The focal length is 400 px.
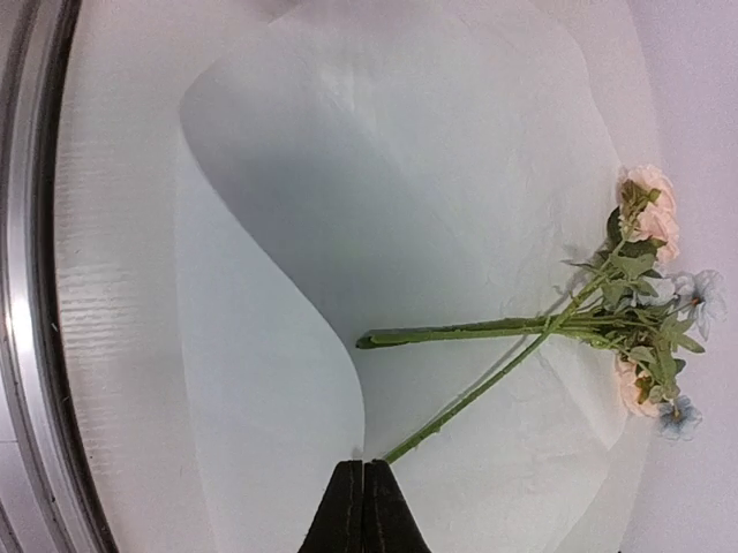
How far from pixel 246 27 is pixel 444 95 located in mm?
133

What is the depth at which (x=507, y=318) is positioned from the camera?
10.85 inches

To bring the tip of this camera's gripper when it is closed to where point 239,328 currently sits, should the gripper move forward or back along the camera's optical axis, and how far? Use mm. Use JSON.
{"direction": "forward", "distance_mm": 86}

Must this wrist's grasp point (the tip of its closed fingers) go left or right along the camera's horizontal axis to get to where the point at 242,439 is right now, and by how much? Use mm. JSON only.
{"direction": "left", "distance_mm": 61}

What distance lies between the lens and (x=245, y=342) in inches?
7.16

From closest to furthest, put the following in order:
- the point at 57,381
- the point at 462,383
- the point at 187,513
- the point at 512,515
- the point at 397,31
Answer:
the point at 57,381, the point at 187,513, the point at 397,31, the point at 462,383, the point at 512,515

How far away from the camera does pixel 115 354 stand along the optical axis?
0.151m

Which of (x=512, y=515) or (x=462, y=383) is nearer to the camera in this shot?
(x=462, y=383)

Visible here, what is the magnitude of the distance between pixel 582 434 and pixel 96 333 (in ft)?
1.433

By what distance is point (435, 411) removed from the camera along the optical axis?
244mm

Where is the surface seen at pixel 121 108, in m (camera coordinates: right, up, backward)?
(-0.108, 0.076, -0.147)

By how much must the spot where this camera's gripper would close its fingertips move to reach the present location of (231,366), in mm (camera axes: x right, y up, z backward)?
(-63, 9, -85)

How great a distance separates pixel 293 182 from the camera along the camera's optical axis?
0.191m

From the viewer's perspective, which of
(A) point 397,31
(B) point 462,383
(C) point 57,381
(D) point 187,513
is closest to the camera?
(C) point 57,381

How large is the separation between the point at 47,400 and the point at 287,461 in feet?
0.407

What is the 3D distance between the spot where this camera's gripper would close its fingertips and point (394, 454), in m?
0.148

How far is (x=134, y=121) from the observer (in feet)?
0.494

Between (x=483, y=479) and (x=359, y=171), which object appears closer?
(x=359, y=171)

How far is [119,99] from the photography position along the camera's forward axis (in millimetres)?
146

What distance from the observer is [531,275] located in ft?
0.948

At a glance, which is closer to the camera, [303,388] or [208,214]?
[208,214]

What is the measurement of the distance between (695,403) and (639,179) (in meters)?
0.420

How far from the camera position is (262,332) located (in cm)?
18.6

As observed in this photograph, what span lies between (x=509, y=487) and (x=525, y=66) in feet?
1.192

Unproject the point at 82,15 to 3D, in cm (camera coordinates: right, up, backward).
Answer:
(-13.4, 12.6, -13.0)

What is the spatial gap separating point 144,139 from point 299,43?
98mm

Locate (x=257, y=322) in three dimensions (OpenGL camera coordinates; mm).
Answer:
(-49, -21, -185)
